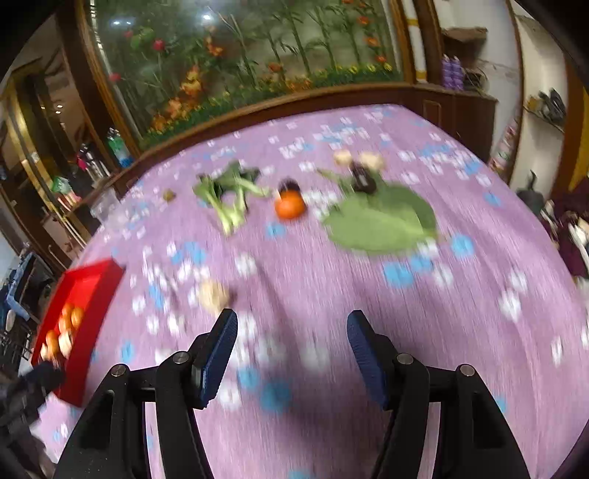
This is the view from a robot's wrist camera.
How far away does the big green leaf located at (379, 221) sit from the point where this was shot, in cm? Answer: Looks like 21.0 cm.
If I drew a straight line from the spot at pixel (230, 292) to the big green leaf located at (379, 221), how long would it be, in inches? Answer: They're about 6.4 in apart.
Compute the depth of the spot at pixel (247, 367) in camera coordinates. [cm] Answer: The camera is 15.8 cm from the spot at pixel (247, 367).
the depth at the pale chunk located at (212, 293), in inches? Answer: Depth: 7.2 in.
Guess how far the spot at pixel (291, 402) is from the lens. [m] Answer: Maybe 0.133 m.
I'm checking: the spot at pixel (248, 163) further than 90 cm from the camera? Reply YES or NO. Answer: NO.
